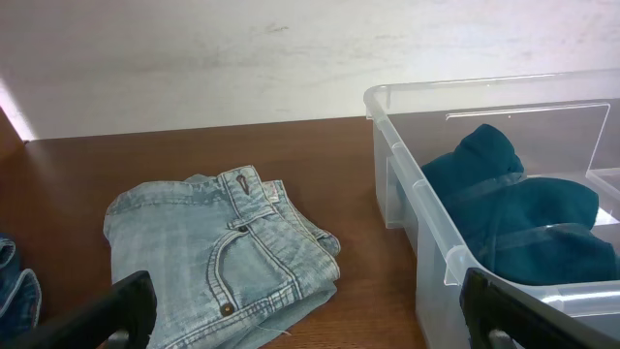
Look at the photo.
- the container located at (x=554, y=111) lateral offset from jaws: Right: 11.0 in
